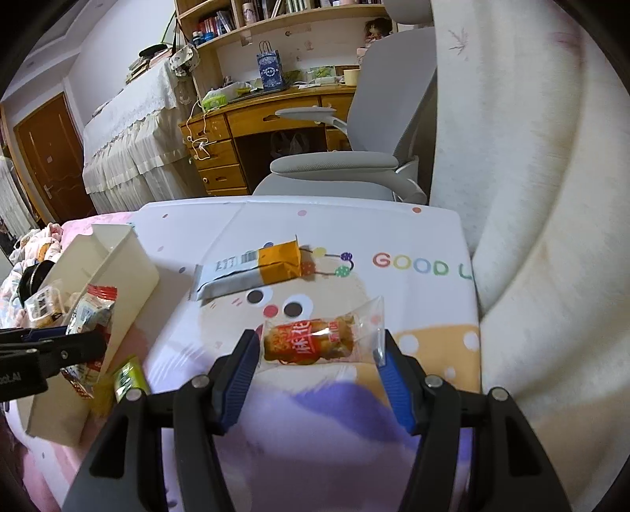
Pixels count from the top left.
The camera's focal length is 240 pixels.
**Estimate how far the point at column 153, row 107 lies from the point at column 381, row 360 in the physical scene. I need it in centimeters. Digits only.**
168.5

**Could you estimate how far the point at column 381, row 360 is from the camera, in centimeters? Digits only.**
9.5

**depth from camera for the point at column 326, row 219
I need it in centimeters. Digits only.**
30.6

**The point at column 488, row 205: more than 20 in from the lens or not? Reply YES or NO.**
NO

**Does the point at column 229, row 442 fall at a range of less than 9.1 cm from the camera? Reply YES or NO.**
NO

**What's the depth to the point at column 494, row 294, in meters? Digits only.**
0.183

